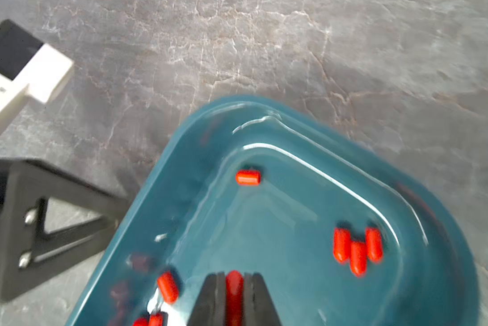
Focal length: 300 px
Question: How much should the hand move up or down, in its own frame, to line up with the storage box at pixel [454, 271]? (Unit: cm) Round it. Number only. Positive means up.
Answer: -3

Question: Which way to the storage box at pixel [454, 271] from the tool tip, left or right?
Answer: right

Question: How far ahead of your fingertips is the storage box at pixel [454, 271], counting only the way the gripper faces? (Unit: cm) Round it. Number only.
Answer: 3

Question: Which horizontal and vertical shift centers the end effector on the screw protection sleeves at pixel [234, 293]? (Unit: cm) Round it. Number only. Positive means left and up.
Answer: [0, 1]

